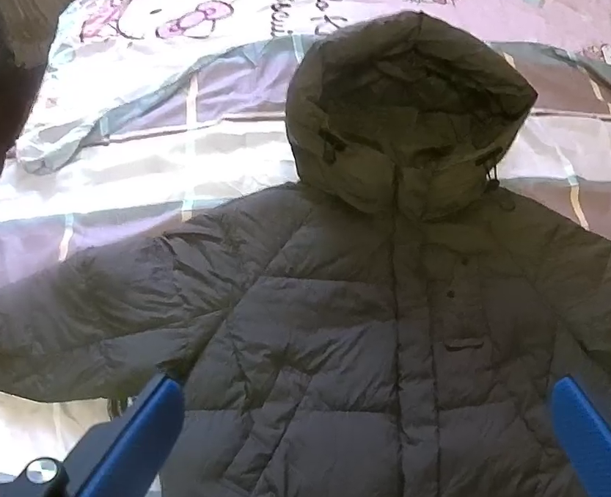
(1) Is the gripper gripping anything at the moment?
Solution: No, it does not appear to be gripping anything.
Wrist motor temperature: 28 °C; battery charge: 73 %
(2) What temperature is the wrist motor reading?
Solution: 28 °C
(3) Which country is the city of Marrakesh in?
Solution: Marrakesh is in Morocco.
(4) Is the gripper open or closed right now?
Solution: It is open.
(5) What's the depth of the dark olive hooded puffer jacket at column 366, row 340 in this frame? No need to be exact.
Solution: 572 mm
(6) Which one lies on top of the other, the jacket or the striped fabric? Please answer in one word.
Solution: Jacket
